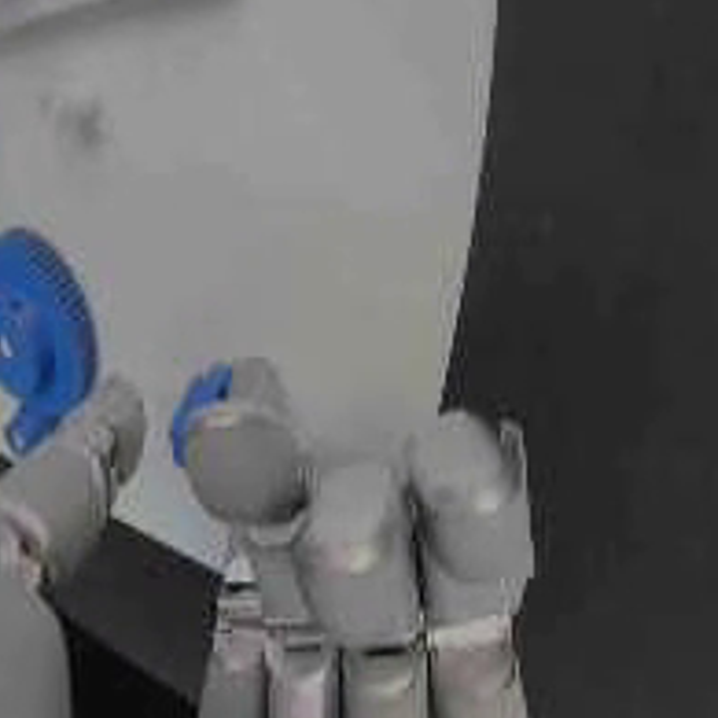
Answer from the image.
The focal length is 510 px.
How far is the gear seen at 27,318 from me, looking through this camera? Give it in m. Just the number.
0.146
Taking the surface at 57,1 as the reference, how far behind it is the surface at 1,322 in depth? Give it in m. Just the number.
0.042
Not the pixel distance, the real one: how far is the surface at 1,322 from the gear seen at 27,318? Give it in m. Just the number.
0.015
Distance of the surface at 101,1 from the lens? Give it in m. Just the number.
0.115
At what distance from the camera does the surface at 532,436 appear? Give it in m. Just the number.
0.135
